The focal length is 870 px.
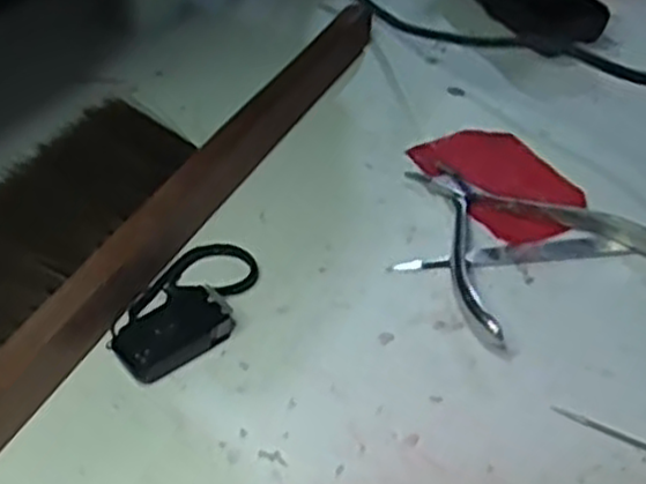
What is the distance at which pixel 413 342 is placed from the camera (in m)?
0.363

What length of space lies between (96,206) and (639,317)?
0.237 m

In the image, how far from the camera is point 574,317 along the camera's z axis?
379 millimetres

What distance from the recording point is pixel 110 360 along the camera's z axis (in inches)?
13.07

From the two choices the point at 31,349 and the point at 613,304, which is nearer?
the point at 31,349

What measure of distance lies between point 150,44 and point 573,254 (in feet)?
0.873

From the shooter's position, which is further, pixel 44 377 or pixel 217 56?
pixel 217 56

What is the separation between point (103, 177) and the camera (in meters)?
0.383

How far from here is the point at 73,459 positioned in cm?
30.6

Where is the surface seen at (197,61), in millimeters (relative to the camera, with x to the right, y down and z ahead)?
(-74, -107, 505)

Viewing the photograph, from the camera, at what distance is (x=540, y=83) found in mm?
508

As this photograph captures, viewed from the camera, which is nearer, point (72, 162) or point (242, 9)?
point (72, 162)

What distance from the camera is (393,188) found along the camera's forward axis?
0.434 m

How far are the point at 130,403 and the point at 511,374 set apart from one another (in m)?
0.150

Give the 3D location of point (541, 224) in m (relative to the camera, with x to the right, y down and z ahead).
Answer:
(0.102, -0.008, 0.421)

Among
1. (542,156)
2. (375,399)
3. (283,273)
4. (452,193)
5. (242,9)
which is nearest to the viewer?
(375,399)

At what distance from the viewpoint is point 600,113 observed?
0.477m

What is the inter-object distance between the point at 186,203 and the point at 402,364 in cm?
11.5

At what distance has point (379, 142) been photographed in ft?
1.513

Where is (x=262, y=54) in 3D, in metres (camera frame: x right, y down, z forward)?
(-0.036, -0.114, 0.523)

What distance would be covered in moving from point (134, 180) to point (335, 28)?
0.608ft

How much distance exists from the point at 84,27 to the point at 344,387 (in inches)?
10.65

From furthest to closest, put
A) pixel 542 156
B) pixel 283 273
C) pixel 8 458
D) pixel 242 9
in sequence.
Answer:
pixel 242 9 → pixel 542 156 → pixel 283 273 → pixel 8 458
